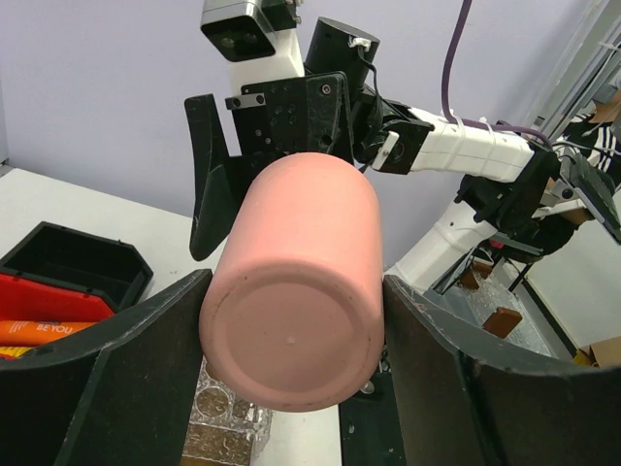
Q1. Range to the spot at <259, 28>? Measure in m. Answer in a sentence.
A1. The camera sees the spot at <259, 28> at a depth of 0.242 metres.

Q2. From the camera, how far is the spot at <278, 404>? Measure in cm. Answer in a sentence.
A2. From the lens, the spot at <278, 404> is about 13.3 centimetres away.

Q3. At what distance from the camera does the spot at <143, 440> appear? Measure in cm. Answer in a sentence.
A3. The camera is separated from the spot at <143, 440> by 8.7 centimetres.

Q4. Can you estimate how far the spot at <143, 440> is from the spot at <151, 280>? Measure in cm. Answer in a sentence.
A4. A straight line from the spot at <151, 280> to the spot at <143, 440> would be 63.9 centimetres long.

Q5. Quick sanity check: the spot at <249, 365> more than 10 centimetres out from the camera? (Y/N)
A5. Y

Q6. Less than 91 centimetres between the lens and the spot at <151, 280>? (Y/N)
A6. Y

